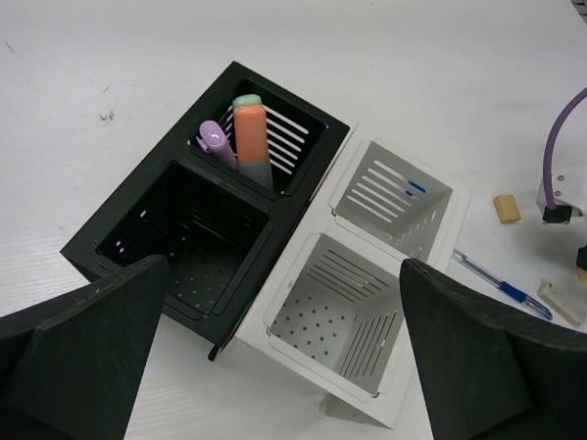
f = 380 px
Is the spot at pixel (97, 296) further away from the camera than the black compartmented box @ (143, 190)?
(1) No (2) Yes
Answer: 1
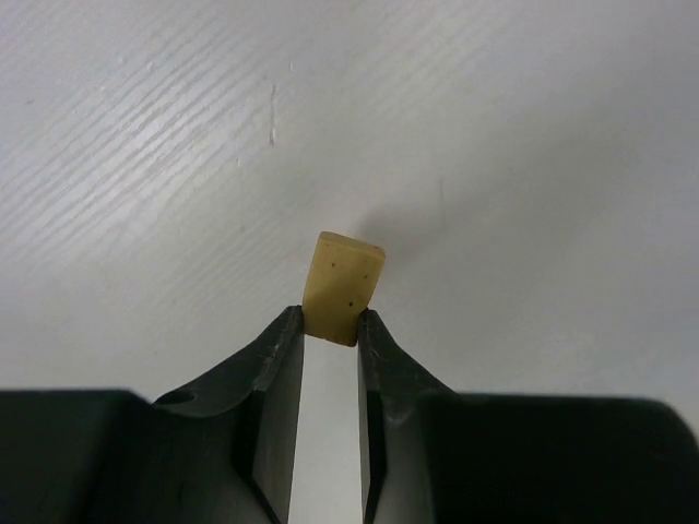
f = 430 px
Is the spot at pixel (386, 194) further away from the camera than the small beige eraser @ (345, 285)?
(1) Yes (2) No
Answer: 1
